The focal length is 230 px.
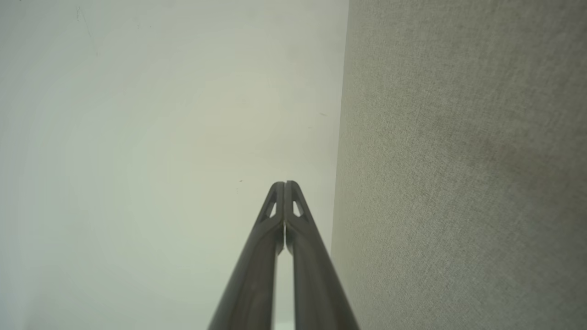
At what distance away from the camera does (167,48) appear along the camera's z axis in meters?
0.36
